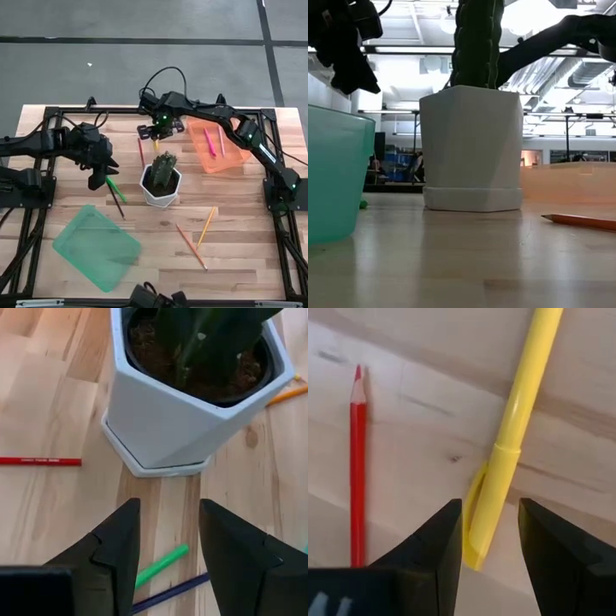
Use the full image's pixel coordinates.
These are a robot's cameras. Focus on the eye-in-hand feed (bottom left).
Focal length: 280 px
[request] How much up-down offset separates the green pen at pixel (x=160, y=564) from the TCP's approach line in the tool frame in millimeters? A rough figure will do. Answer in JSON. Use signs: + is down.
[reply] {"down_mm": 120}
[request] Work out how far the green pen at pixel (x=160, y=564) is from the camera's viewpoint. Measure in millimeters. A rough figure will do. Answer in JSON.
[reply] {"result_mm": 257}
